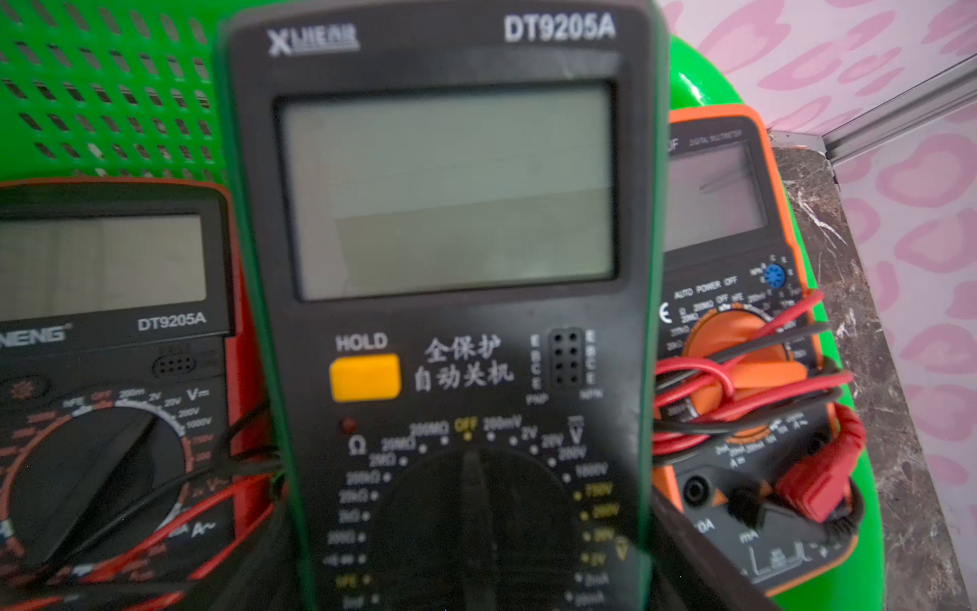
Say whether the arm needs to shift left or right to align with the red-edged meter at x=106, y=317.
Left.
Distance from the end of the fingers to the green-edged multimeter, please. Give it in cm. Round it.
About 7 cm.
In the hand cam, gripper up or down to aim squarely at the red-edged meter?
Up.
